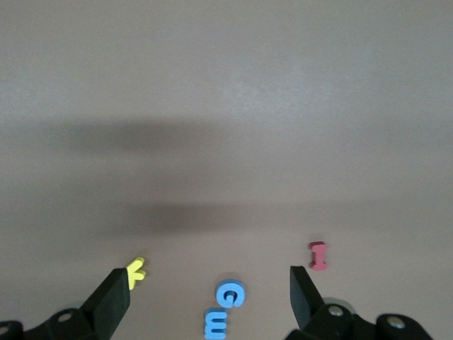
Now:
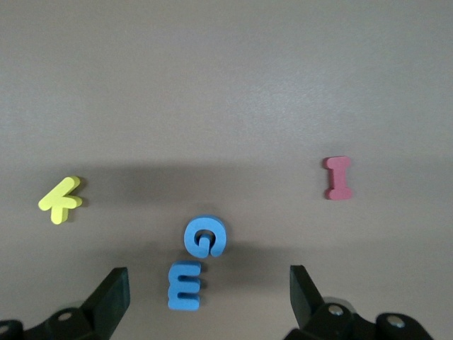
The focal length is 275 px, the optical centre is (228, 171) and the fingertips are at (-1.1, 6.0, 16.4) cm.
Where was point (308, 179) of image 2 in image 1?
[298, 255]
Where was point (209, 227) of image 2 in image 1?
[233, 289]
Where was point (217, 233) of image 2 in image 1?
[238, 292]
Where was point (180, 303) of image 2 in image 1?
[213, 335]
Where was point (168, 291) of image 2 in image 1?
[205, 328]
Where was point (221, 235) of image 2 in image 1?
[241, 294]
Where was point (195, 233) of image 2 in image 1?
[224, 293]
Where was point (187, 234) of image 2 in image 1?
[219, 293]
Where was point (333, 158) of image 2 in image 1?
[315, 243]
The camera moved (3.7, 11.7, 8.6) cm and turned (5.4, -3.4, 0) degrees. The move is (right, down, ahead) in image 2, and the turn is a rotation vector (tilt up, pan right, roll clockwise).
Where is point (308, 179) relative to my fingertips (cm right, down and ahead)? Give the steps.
Same point in image 1: (298, 255)
Lens distortion: small
Without the rotation = (298, 255) rotated by (-5.4, 3.4, 0) degrees = (318, 286)
Disparity in y = 286 - 179 = 107 px
Pixels from centre = 286 - 171 = 115 px
Depth = (focal length * move down - pixels from centre * move ahead) / disparity = (275 * 11.7 - 115 * 8.6) / 107 = (3217.5 - 989) / 107 = 2228.5 / 107 = 20.8 cm
Right of the camera = (x - centre x) * depth / focal length = (308 - 228) * 20.8 / 275 = 6.1 cm
Down from the camera = (y - centre y) * depth / focal length = (179 - 171) * 20.8 / 275 = 0.6 cm
Offset = (right, down, depth) - fingertips = (6.1, 0.6, 20.8) - (-1.1, 6.0, 16.4) = (7.2, -5.4, 4.4) cm
Would the fingertips close on that exact spot? no
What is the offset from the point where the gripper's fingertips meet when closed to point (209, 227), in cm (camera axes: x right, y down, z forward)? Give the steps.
Same point in image 1: (233, 289)
Lens distortion: small
Without the rotation = (233, 289) rotated by (-5.4, 3.4, 0) degrees = (250, 321)
Disparity in y = 321 - 227 = 94 px
Pixels from centre = 321 - 171 = 150 px
Depth = (focal length * move down - pixels from centre * move ahead) / disparity = (275 * 11.7 - 150 * 8.6) / 94 = (3217.5 - 1290) / 94 = 1927.5 / 94 = 20.5 cm
Right of the camera = (x - centre x) * depth / focal length = (209 - 228) * 20.5 / 275 = -1.4 cm
Down from the camera = (y - centre y) * depth / focal length = (227 - 171) * 20.5 / 275 = 4.2 cm
Offset = (right, down, depth) - fingertips = (-1.4, 4.2, 20.5) - (-1.1, 6.0, 16.4) = (-0.3, -1.8, 4.1) cm
Would the fingertips close on that exact spot? no
